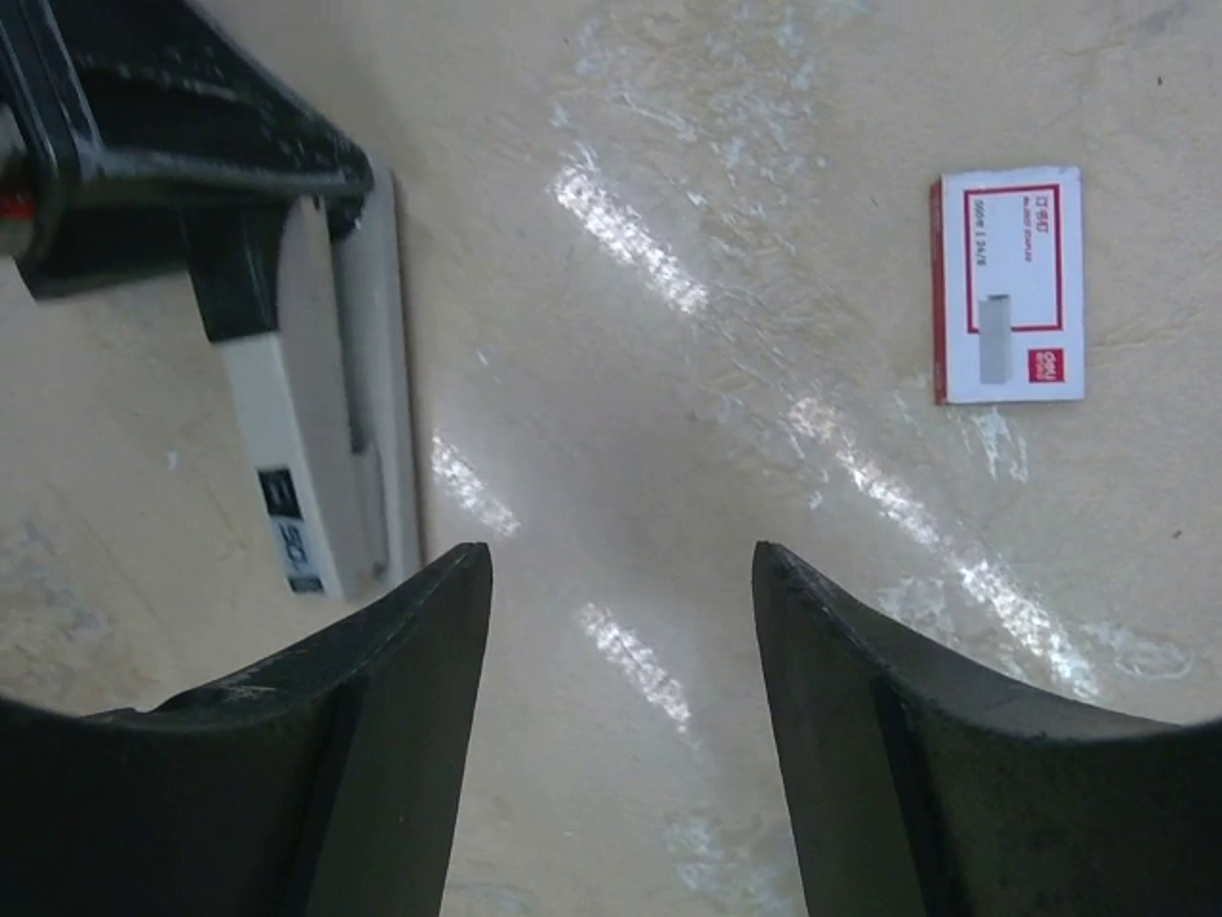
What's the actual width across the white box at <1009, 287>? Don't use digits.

four centimetres

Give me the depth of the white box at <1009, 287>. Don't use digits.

twenty-two centimetres

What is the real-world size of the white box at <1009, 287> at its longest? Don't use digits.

seven centimetres

